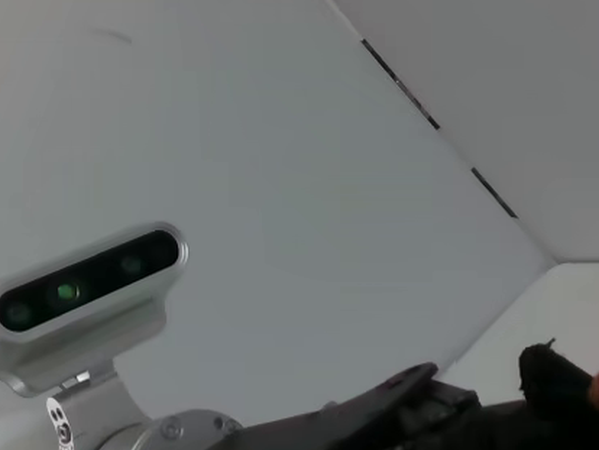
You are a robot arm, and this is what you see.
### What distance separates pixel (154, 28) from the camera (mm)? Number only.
759

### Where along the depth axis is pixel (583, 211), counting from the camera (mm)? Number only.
747

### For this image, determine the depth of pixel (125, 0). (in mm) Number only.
752

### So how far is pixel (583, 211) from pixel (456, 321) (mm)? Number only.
158

